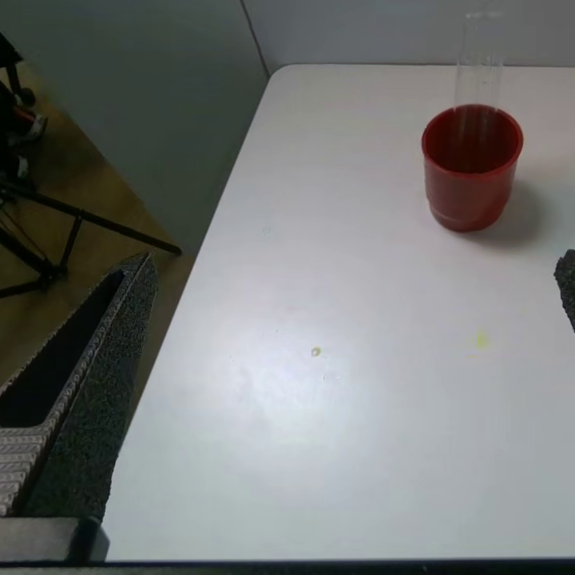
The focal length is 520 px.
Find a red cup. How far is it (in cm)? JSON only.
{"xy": [468, 160], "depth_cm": 49.0}
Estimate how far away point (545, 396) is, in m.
0.407
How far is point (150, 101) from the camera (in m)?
0.808
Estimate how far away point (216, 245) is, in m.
0.545
